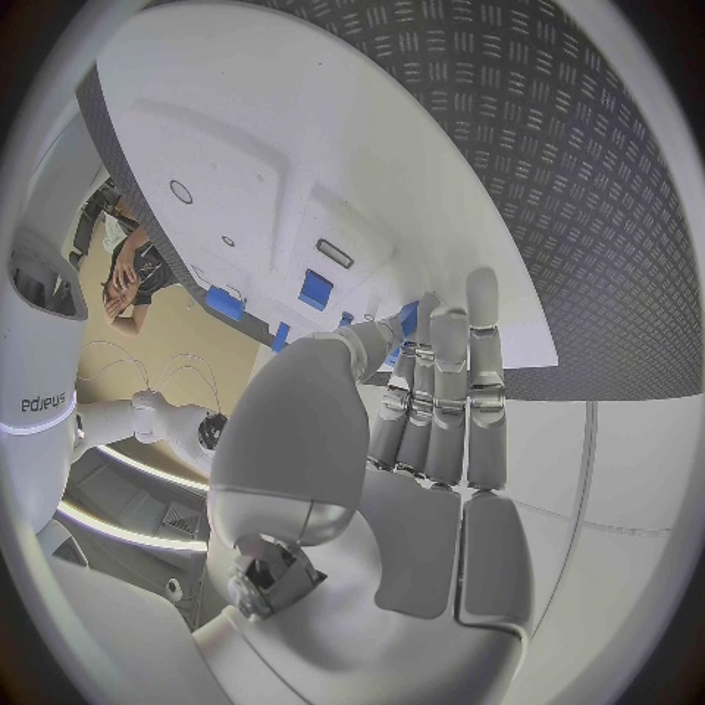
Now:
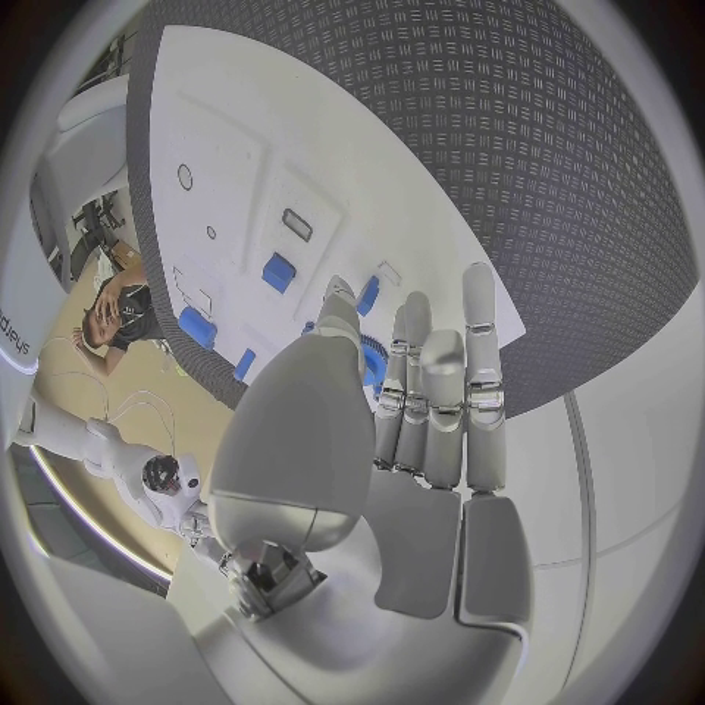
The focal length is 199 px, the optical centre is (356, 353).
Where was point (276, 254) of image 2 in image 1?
[311, 271]
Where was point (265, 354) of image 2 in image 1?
[299, 328]
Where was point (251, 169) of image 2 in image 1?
[267, 193]
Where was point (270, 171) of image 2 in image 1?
[293, 190]
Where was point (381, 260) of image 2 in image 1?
[429, 290]
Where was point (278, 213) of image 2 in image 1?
[310, 240]
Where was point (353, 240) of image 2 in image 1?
[400, 269]
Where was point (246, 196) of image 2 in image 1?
[265, 217]
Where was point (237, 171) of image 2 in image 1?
[248, 192]
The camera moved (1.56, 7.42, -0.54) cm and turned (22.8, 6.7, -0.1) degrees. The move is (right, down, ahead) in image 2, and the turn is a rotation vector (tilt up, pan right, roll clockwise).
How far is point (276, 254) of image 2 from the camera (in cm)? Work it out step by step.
Same point in image 1: (311, 271)
Lens distortion: too large to triangulate
Estimated depth ≈ 14.9 cm
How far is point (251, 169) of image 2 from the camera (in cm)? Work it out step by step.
Same point in image 1: (267, 193)
Lens distortion: too large to triangulate
Estimated depth ≈ 10.7 cm
